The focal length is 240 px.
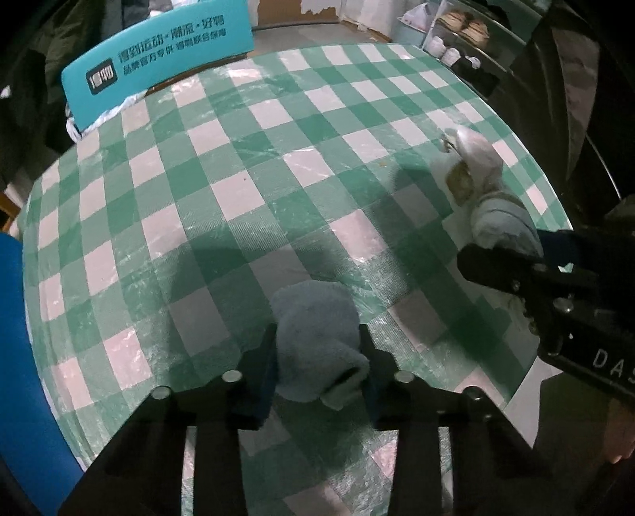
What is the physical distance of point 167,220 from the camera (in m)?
0.144

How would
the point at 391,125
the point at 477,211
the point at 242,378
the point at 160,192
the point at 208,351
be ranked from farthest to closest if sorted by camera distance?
the point at 391,125
the point at 160,192
the point at 208,351
the point at 477,211
the point at 242,378

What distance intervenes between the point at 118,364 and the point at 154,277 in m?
0.064

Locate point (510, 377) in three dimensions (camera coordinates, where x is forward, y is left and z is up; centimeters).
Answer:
(12.8, -14.9, -8.4)

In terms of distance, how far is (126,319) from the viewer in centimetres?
11.9

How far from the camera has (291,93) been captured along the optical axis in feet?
0.623

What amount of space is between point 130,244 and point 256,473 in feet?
0.555

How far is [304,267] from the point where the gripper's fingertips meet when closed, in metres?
0.041

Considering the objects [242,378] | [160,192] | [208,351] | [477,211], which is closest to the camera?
[242,378]

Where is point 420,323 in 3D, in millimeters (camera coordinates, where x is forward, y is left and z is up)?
(142, -67, -36)

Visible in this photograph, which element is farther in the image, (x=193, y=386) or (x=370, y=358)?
(x=193, y=386)

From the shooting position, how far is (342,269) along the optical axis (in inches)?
6.01

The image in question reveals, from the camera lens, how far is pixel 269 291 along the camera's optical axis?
14.3cm

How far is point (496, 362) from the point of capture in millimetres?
131

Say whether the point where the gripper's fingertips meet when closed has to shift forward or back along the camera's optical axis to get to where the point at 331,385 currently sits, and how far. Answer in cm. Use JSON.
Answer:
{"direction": "back", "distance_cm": 4.6}

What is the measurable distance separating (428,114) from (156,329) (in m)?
0.317

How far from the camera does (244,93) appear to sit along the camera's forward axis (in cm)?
17.9

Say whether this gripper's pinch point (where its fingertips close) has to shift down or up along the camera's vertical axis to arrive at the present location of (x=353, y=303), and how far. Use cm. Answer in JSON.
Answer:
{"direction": "up", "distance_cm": 1.9}

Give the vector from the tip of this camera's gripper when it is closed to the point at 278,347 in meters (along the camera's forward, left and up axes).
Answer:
(-0.038, 0.015, 0.003)

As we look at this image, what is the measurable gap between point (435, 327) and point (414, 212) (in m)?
0.087

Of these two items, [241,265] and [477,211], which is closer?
[477,211]

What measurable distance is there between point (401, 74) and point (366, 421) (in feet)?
1.185

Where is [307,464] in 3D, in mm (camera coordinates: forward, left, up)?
(106, 5, -113)

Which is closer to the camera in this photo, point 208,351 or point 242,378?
point 242,378

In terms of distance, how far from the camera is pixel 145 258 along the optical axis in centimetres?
13.4

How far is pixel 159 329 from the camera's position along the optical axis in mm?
123
